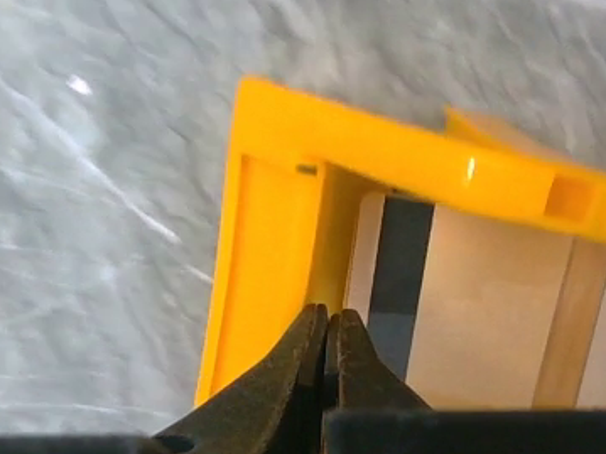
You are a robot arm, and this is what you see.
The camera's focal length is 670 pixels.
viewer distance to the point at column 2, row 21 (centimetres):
16.7
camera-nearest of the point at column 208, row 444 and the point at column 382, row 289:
point at column 208, row 444
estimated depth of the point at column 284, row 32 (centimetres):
16.7
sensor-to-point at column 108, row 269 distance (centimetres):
18.7
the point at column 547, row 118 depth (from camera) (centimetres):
17.2
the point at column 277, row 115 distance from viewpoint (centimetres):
13.3
